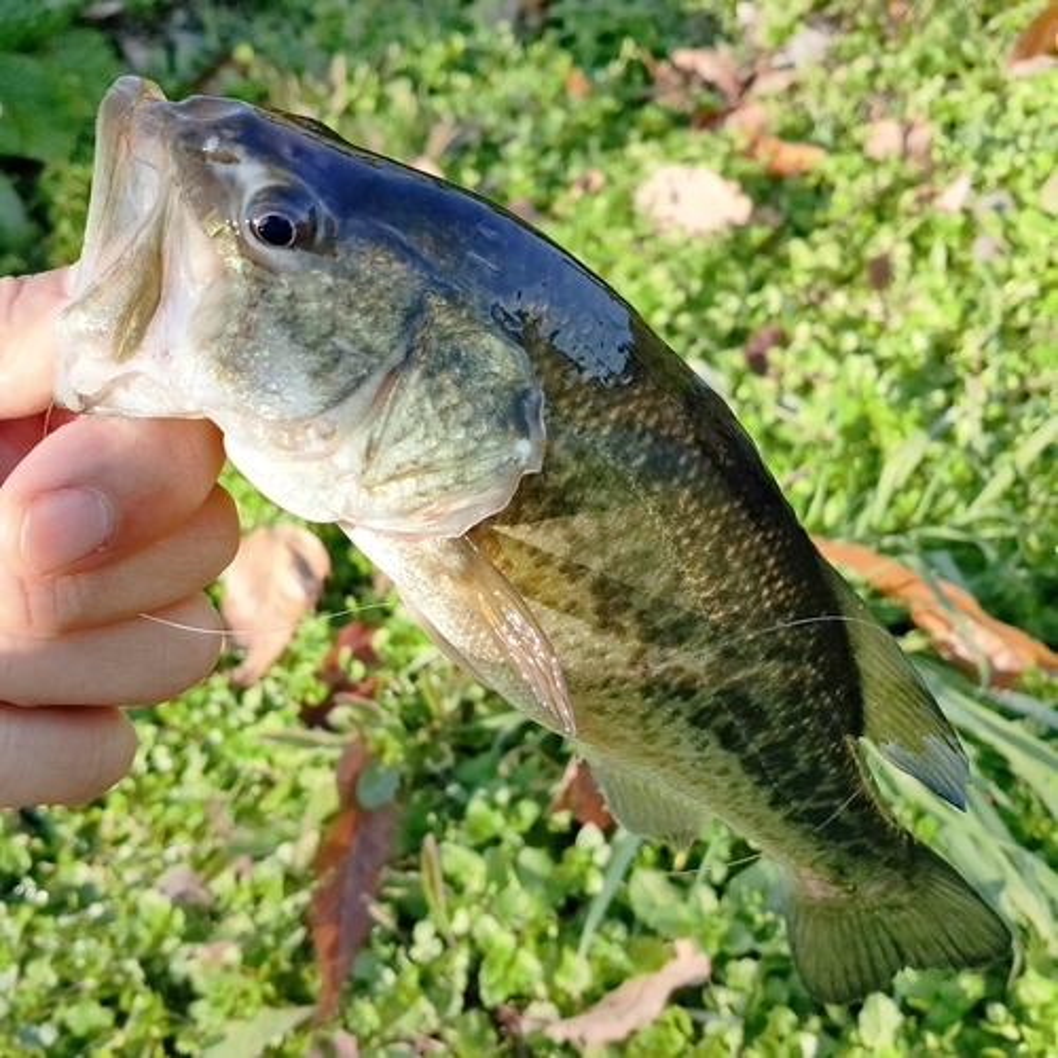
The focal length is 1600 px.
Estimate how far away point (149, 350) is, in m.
0.273
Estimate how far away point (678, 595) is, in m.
0.307
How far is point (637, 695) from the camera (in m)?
0.320
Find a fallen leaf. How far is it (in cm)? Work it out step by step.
Location: (348, 877)
Endpoints: (320, 1020), (362, 743)
Size in pixels = √((362 − 320)² + (1020 − 743)²) = 280 px
Physical size ≈ 8.0 cm
Depth = focal length × physical size / size in pixels = 1600 × 8.0 / 280 = 45.7 cm
